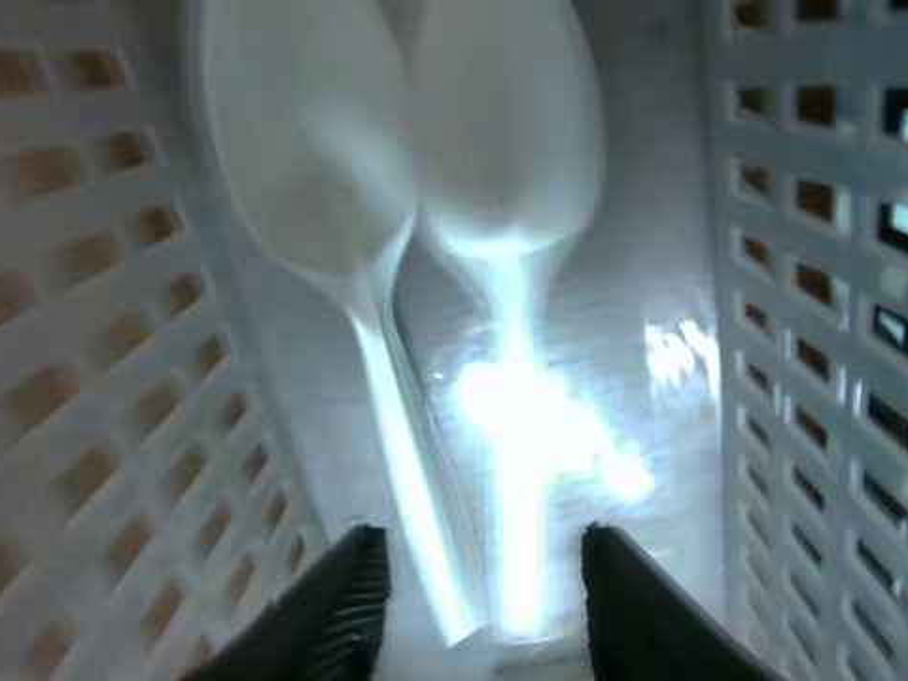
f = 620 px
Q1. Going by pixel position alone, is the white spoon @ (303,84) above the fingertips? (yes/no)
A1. Yes.

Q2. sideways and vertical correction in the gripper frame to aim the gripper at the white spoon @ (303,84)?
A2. Left by 0.031 m; up by 0.065 m.

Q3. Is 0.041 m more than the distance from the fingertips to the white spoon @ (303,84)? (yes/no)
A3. No.

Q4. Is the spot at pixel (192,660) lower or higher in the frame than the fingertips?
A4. Lower.

